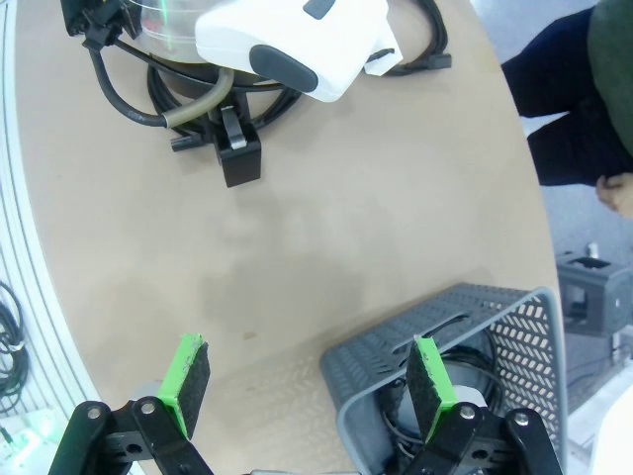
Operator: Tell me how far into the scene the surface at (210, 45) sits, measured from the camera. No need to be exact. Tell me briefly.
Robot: About 129 millimeters from the camera.
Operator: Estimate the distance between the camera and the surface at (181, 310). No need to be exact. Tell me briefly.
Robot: That's 340 millimeters.
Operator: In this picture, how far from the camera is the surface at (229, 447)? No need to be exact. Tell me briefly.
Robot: Its depth is about 355 millimeters.
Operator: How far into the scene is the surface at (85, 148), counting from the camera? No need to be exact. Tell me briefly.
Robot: I'd estimate 313 millimeters.
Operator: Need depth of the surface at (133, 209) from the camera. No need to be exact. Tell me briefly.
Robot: 327 millimeters, roughly.
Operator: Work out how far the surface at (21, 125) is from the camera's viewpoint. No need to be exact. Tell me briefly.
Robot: I'd say 294 millimeters.
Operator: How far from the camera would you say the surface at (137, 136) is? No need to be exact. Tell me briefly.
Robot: Looks like 324 millimeters.
